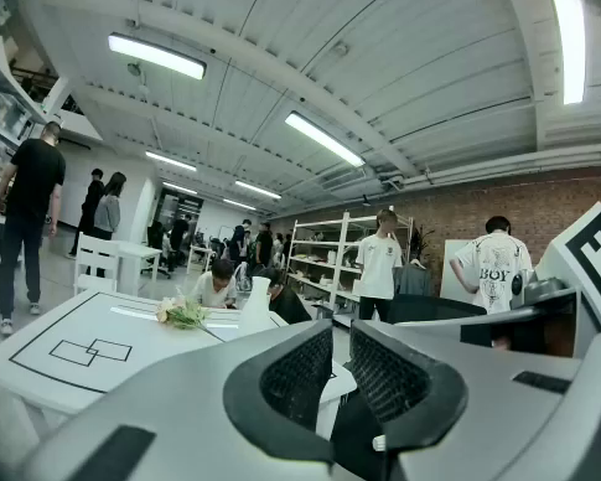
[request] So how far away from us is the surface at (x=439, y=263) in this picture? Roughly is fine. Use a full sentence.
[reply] The distance between the lens and the surface at (x=439, y=263) is 2.2 metres.
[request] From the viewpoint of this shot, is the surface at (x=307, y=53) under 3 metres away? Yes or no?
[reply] yes
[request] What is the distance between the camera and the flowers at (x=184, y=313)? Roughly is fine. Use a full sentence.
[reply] The flowers at (x=184, y=313) has a depth from the camera of 0.5 metres.
